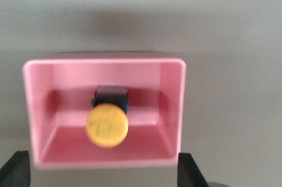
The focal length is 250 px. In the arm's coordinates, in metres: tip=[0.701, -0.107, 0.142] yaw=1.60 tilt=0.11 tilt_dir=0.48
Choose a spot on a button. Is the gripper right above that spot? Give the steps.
Button: pixel (106, 127)
Going straight down, the gripper lands at: (106, 120)
Offset right in the image ≈ 0.000 m
Offset up in the image ≈ -0.006 m
Image right, in the arm's axes = (cos(yaw), sin(yaw)) = (cos(1.60), sin(1.60)) = (-0.029, 1.000)
Image up, in the arm's axes = (-sin(yaw), cos(yaw)) = (-1.000, -0.029)
Move = offset right × image right + offset up × image up = 0.000 × (-0.029, 1.000) + (-0.006) × (-1.000, -0.029) = (0.006, 0.000) m
Target = tip + move = (0.701, -0.107) + (0.006, 0.000) = (0.707, -0.107) m
Length of the move = √(0.006² + 0.000²) = 0.006 m
Lined up (within 0.02 m)? 0.006 < 0.02, so yes
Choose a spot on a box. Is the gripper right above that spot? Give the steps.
Box: pixel (37, 105)
Going straight down, the gripper lands at: (106, 120)
Offset right in the image ≈ -0.066 m
Offset up in the image ≈ 0.008 m
Image right, in the arm's axes = (cos(yaw), sin(yaw)) = (cos(1.60), sin(1.60)) = (-0.029, 1.000)
Image up, in the arm's axes = (-sin(yaw), cos(yaw)) = (-1.000, -0.029)
Move = offset right × image right + offset up × image up = -0.066 × (-0.029, 1.000) + 0.008 × (-1.000, -0.029) = (-0.006, -0.066) m
Target = tip + move = (0.701, -0.107) + (-0.006, -0.066) = (0.695, -0.173) m
Length of the move = √((-0.006)² + (-0.066)²) = 0.066 m
Lined up (within 0.02 m)? 0.066 ≥ 0.02, so no
